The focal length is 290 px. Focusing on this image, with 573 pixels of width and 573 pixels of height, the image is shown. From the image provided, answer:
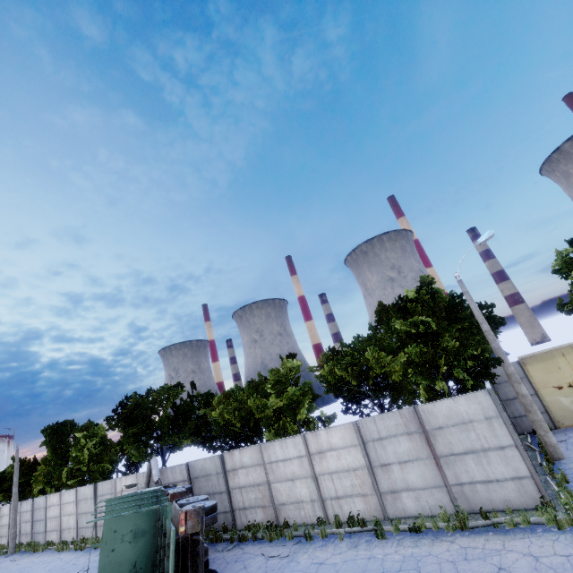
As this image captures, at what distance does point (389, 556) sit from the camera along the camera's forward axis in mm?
9266

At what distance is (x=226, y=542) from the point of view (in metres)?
14.2

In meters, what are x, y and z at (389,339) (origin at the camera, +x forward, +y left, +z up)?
(17.52, -6.27, -3.26)

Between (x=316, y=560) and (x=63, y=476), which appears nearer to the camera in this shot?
(x=316, y=560)

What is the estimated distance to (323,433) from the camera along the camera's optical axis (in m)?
13.5

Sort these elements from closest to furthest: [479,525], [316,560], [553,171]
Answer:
[479,525]
[316,560]
[553,171]

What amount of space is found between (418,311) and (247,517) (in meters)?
13.8

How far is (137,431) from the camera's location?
23328mm

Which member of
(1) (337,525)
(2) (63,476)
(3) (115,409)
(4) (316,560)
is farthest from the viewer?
(2) (63,476)

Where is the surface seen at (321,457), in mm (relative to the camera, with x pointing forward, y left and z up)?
(13344, -1647, -7985)

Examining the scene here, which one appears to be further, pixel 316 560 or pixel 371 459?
pixel 371 459

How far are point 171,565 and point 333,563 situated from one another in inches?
211

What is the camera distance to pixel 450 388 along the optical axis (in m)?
13.6

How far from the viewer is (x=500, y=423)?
1013cm

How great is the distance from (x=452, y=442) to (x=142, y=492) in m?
13.7

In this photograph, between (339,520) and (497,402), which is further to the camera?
(339,520)

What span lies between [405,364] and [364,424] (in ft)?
12.1

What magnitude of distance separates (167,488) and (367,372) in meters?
12.2

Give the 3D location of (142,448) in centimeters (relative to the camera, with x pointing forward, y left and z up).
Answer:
(2358, 1183, -1330)

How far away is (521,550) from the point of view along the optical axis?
781 centimetres

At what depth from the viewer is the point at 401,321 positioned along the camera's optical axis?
1470 cm

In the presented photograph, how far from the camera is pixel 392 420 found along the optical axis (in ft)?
40.1

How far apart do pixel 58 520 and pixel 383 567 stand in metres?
29.9
